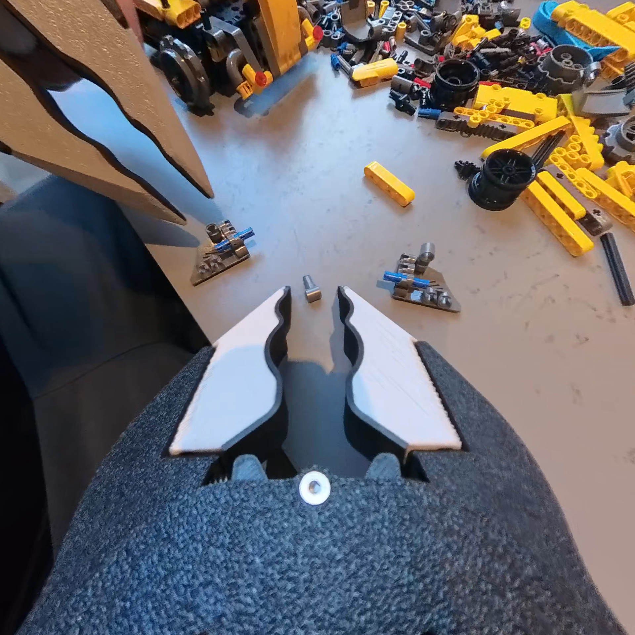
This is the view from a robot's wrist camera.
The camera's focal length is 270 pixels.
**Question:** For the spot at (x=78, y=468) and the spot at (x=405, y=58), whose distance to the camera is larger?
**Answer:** the spot at (x=405, y=58)

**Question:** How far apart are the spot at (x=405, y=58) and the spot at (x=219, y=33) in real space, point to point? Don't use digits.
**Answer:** six inches

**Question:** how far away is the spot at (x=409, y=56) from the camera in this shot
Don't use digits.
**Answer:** nine inches

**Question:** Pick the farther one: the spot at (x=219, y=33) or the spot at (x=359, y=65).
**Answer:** the spot at (x=359, y=65)

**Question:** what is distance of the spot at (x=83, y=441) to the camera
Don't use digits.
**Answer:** eight inches

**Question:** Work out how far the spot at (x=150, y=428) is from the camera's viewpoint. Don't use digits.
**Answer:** three inches

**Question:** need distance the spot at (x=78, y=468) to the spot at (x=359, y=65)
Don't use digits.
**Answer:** fifteen inches

